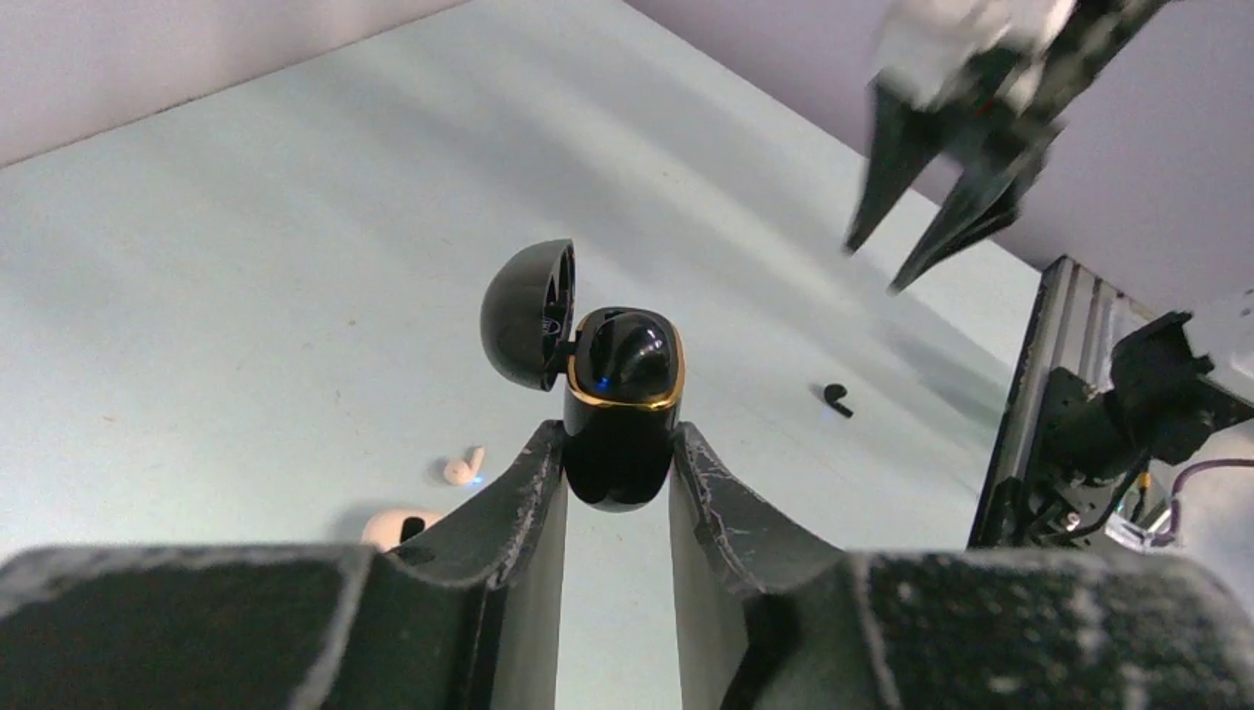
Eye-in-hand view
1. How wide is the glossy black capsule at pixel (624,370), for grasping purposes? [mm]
20 mm
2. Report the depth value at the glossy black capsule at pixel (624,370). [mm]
115 mm
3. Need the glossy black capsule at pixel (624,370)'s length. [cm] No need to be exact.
4 cm
